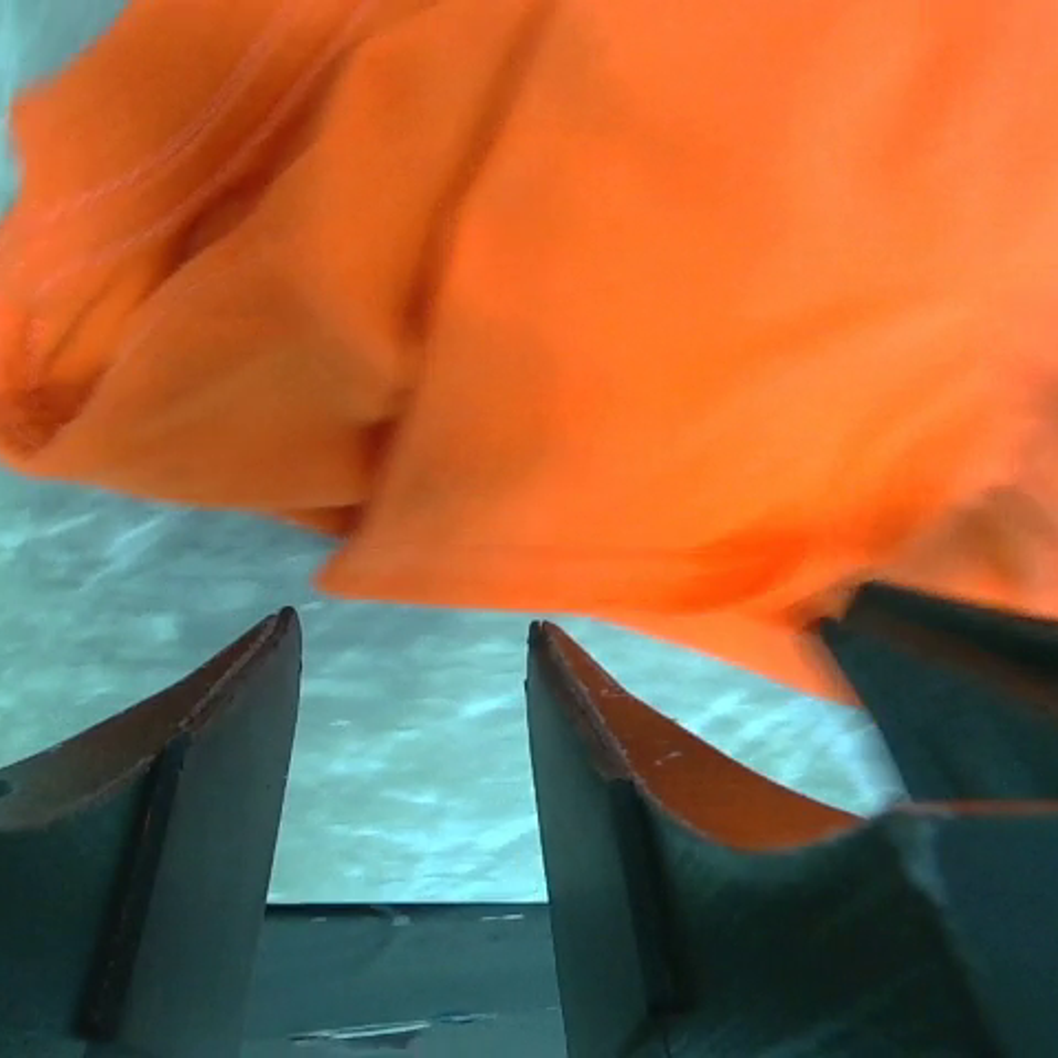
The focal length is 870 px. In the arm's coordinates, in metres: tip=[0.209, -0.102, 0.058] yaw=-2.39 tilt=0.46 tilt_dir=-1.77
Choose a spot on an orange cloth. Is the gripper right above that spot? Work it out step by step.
Orange cloth: at (686, 318)
Where the gripper would land: (354, 526)
Error right in the picture: about 0.076 m
Error up in the picture: about 0.033 m
Picture right, in the arm's axes = (cos(yaw), sin(yaw)) = (cos(-2.39), sin(-2.39)) = (-0.731, -0.683)
Picture up, in the arm's axes = (-sin(yaw), cos(yaw)) = (0.683, -0.731)
Move = error right * picture right + error up * picture up = 0.076 * (-0.731, -0.683) + 0.033 * (0.683, -0.731) = (-0.033, -0.076) m
New position = tip + move = (0.209, -0.102) + (-0.033, -0.076) = (0.176, -0.178) m
Distance to move = sqrt((-0.033)^2 + (-0.076)^2) = 0.083 m
Lined up (within 0.02 m)? 0.083 >= 0.02, so no
